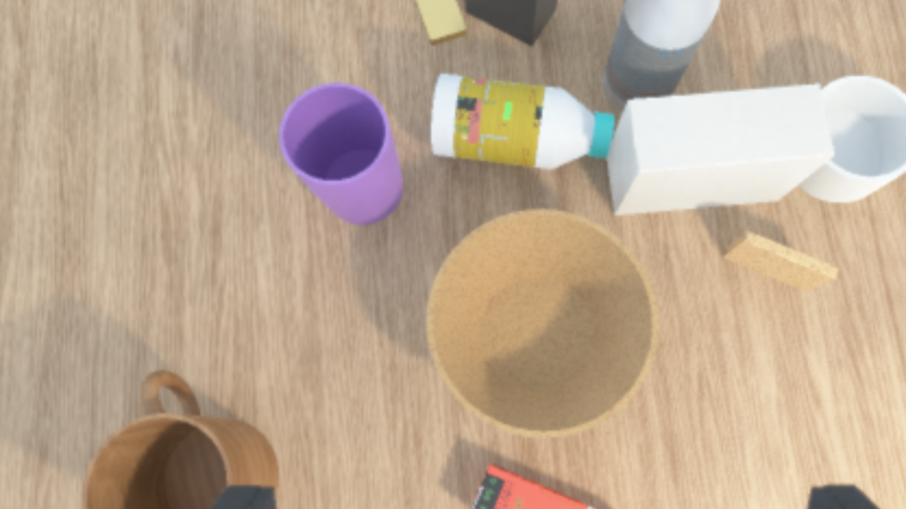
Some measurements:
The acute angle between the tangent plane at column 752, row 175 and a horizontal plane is 90 deg.
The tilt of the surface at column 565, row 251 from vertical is 29 deg.
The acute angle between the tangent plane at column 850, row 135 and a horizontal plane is 0 deg.
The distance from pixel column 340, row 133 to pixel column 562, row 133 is 6.1 in.
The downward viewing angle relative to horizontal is 73 deg.
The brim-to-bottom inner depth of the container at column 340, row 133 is 3.0 in.
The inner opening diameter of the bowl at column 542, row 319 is 5.3 in.
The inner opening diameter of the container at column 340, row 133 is 2.4 in.
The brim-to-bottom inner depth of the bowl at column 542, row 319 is 2.0 in.
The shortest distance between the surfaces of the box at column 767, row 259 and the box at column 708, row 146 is 1.3 in.
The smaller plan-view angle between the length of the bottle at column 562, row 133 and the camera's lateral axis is 9 deg.
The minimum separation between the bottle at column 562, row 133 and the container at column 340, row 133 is 1.0 in.
